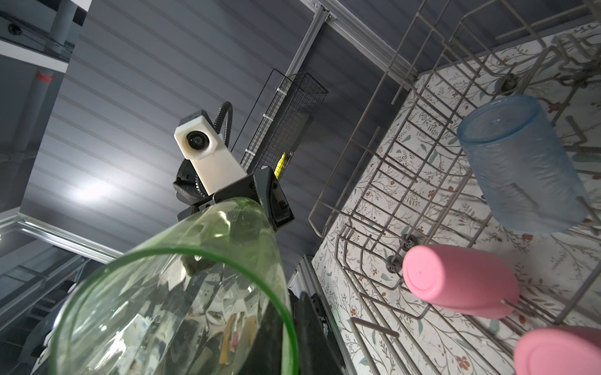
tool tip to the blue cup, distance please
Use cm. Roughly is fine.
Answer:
27 centimetres.
